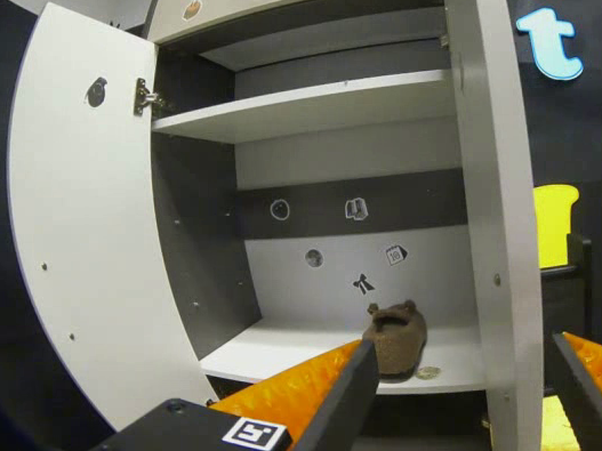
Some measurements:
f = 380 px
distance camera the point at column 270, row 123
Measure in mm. Around 615 millimeters
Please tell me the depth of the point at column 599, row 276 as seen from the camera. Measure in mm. Around 830 millimeters
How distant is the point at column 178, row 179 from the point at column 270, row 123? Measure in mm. Around 198 millimeters
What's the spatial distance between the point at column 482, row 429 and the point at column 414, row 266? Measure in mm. Around 386 millimeters
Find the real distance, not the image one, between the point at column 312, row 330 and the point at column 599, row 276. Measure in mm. Around 871 millimeters
